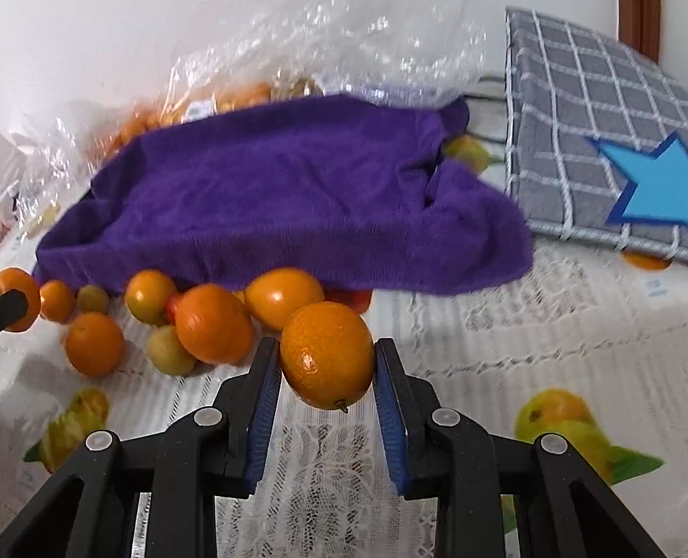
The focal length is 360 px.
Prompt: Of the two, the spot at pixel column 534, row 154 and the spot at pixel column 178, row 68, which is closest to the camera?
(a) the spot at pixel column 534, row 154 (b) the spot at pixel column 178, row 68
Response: (a)

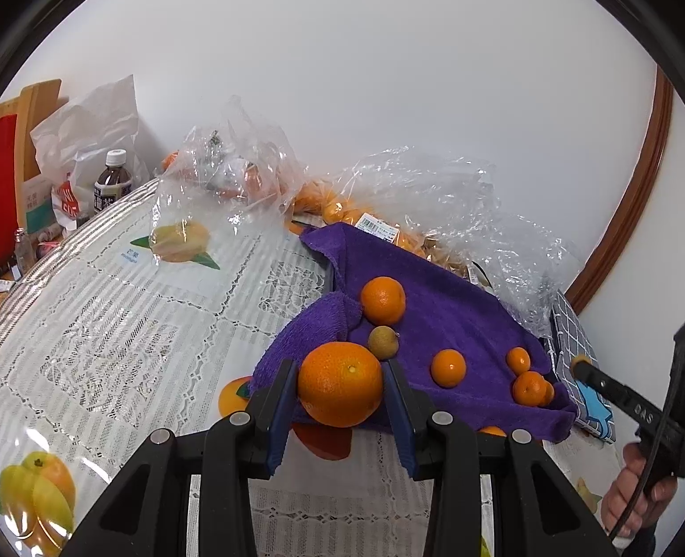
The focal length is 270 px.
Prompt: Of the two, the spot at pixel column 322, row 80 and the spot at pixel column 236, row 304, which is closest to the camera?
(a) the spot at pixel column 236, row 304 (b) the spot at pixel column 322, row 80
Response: (a)

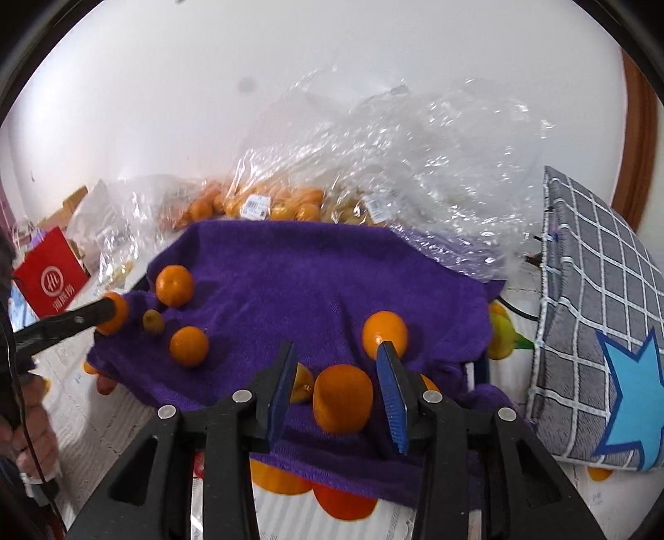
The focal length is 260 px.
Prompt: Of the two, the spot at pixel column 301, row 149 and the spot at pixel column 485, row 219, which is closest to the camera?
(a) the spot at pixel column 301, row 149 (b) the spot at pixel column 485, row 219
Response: (b)

